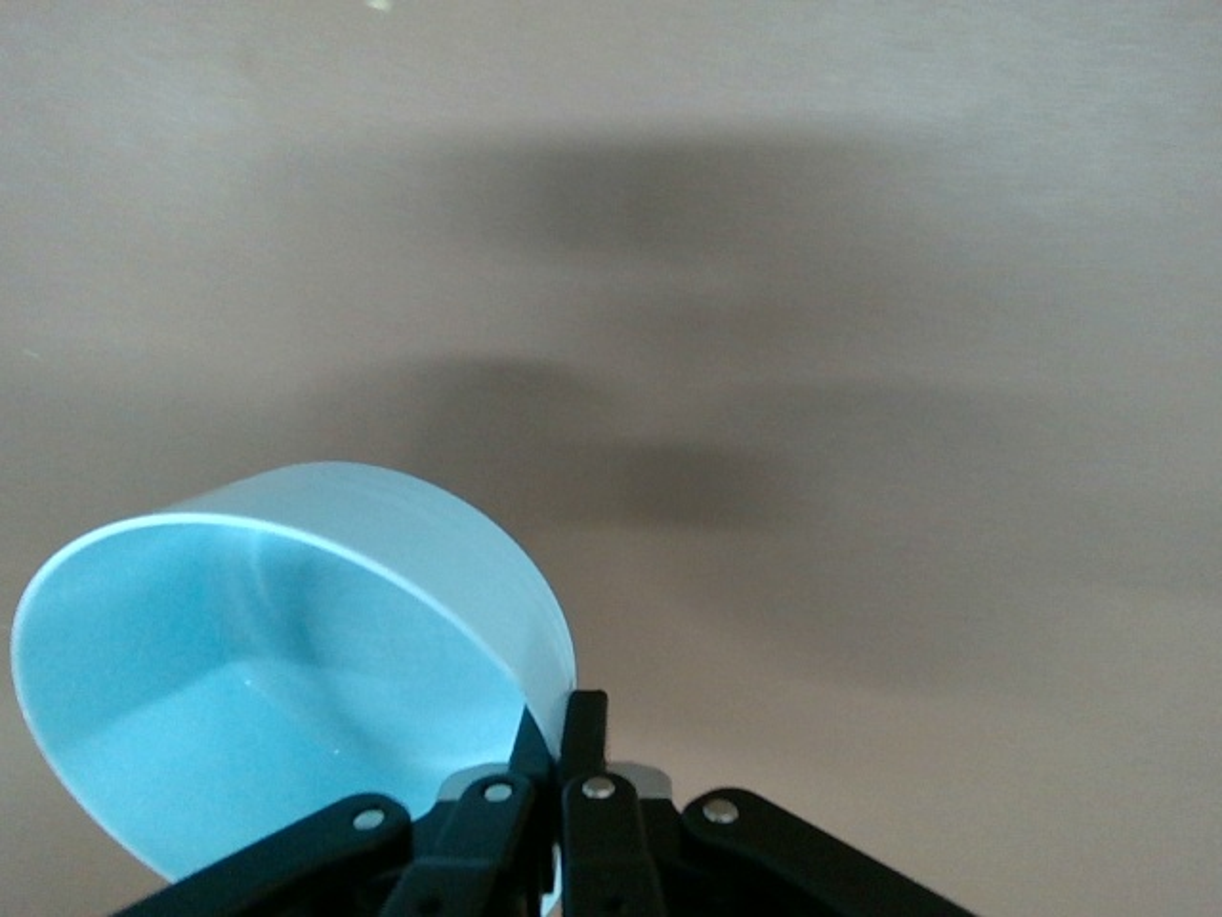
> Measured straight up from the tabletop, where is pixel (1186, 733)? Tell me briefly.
It's 0.000 metres up.
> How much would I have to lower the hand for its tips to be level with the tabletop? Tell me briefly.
I'd estimate 0.129 metres.
